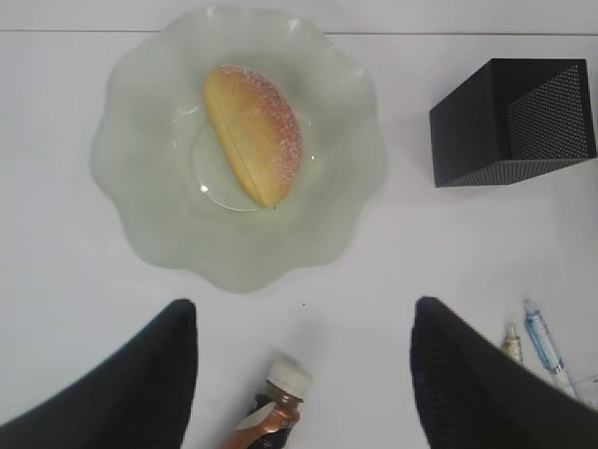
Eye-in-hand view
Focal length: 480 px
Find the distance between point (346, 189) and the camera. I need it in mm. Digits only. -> 389
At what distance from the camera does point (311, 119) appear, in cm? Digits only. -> 41.9
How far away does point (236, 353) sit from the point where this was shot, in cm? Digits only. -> 39.7
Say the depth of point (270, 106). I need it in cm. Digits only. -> 35.5
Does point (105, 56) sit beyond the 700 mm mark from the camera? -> no
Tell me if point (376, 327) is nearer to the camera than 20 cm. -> no
